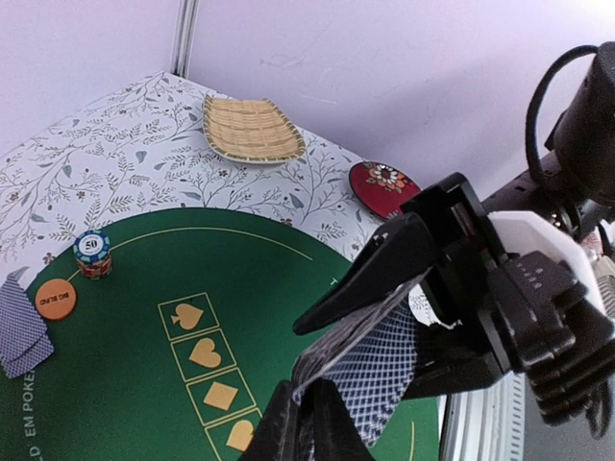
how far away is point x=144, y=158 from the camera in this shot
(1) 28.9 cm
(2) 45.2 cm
2
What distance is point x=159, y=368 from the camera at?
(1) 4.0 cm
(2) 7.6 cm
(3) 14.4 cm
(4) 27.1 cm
4
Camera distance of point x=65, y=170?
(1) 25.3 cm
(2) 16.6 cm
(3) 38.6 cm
3
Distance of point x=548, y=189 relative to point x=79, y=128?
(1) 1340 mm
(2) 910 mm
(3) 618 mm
3
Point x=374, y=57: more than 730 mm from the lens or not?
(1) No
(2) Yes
1
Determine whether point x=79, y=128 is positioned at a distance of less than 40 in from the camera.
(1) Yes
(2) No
1
